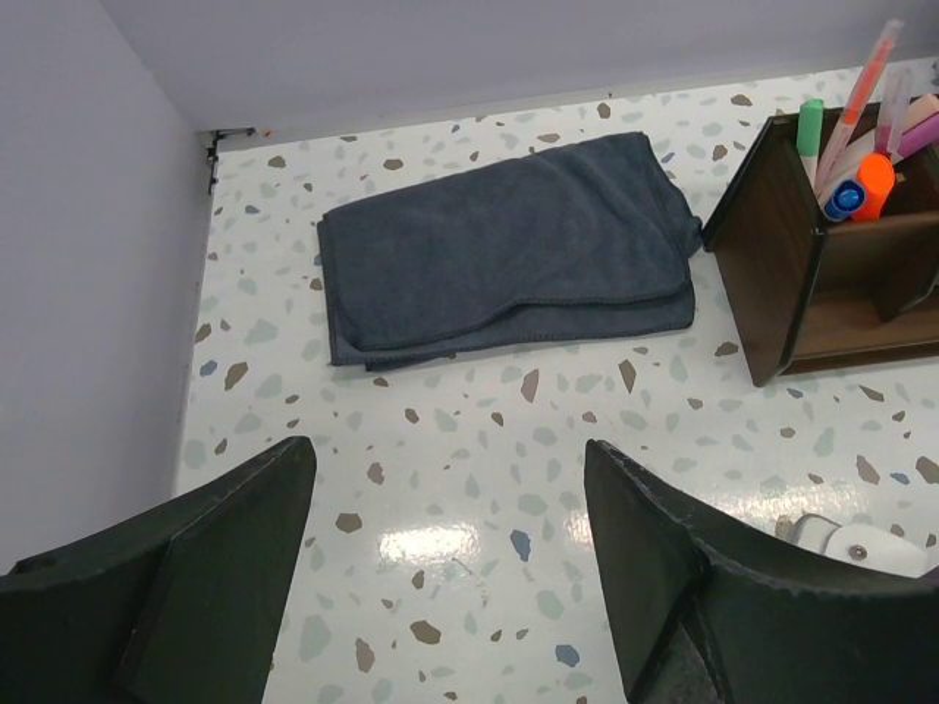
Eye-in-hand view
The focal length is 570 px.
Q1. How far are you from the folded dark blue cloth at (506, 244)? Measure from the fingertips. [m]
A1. Roughly 0.351 m.

